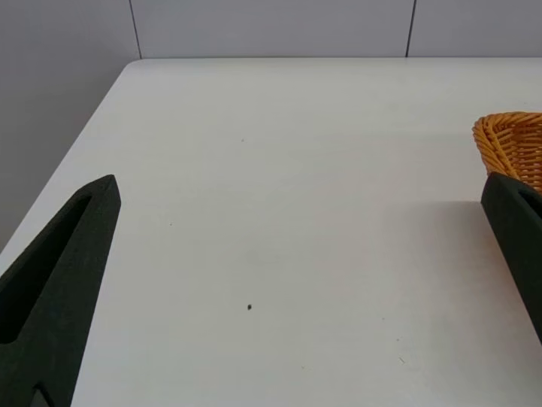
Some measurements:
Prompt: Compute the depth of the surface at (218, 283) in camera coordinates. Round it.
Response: 38 cm.

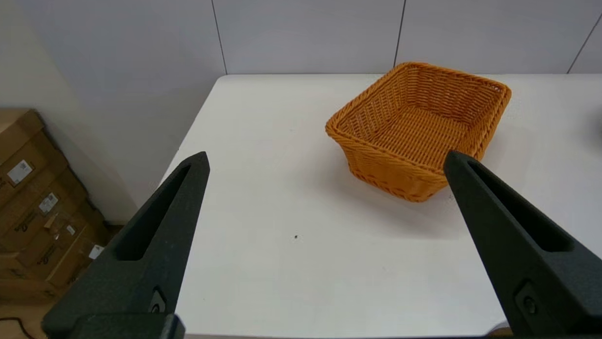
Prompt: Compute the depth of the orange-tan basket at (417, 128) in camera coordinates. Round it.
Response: 56 cm.

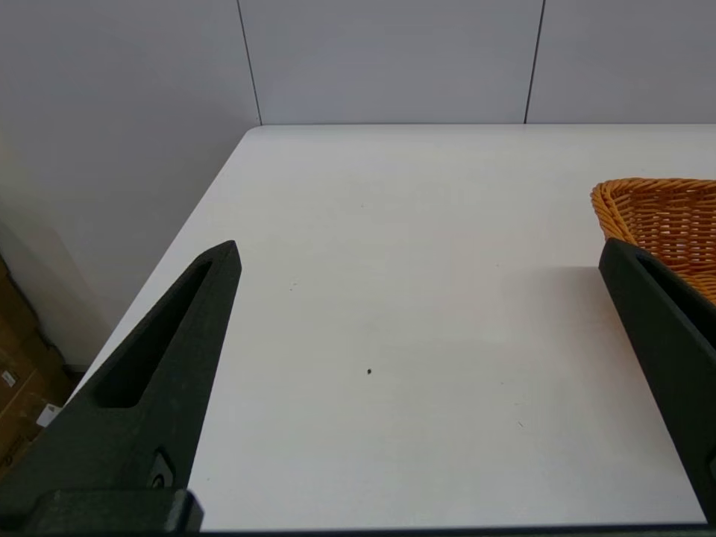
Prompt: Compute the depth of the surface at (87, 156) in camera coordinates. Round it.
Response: 82 cm.

